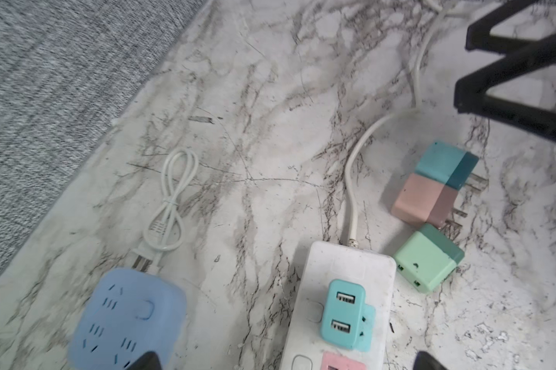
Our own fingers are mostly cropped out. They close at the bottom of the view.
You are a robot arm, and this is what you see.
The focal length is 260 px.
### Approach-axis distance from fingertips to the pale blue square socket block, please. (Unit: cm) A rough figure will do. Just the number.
11

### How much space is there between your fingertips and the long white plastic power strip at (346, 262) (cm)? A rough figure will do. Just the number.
14

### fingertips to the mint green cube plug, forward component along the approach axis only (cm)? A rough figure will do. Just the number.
12

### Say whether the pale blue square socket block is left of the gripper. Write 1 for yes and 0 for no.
1

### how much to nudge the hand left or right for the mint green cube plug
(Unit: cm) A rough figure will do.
12 right

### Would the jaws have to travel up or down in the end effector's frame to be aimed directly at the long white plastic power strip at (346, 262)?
down

